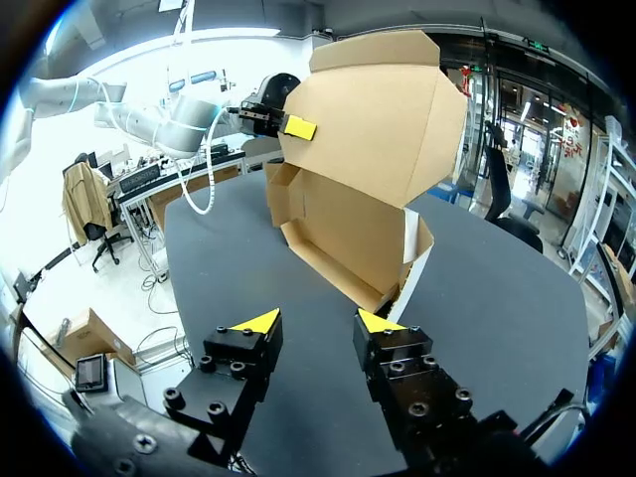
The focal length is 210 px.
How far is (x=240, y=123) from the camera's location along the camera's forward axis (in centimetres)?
33.1

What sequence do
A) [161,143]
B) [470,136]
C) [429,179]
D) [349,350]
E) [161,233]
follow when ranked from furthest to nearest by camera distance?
[470,136], [161,233], [161,143], [349,350], [429,179]

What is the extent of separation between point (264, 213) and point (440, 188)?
2.17 m

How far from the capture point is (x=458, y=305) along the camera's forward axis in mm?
250

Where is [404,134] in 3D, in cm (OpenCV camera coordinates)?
(7.0, -8.6, 14.7)

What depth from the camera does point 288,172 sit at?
0.31 meters

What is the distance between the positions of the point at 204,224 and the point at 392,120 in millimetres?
466

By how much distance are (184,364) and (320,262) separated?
102.2cm

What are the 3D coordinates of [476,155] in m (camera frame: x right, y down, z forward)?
(1.885, -1.005, 1.855)

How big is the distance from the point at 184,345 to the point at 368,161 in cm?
123.5

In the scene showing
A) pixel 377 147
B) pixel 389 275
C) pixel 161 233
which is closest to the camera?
pixel 377 147

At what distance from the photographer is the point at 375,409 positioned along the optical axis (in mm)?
152

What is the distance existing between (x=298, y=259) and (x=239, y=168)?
1.28 m

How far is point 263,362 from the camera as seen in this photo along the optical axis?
0.238ft

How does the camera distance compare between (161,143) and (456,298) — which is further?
(161,143)

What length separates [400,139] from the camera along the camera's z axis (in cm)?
15.1

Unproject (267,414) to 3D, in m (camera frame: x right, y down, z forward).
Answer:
(-0.052, 0.175, 0.148)

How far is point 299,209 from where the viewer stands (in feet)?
1.18

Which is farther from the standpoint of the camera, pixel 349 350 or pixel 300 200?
pixel 300 200

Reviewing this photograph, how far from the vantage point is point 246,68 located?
2.24m

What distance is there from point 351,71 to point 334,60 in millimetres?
39

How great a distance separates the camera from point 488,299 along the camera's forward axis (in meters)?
0.25

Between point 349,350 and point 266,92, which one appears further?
point 266,92
